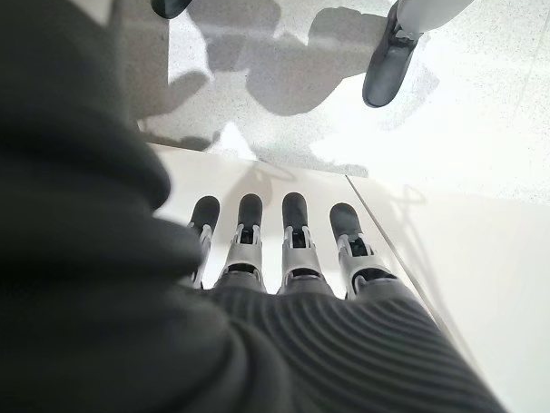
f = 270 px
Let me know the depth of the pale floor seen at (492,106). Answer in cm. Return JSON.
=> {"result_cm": 54.4}
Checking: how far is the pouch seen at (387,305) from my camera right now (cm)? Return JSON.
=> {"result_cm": null}
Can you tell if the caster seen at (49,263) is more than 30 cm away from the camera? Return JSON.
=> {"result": null}
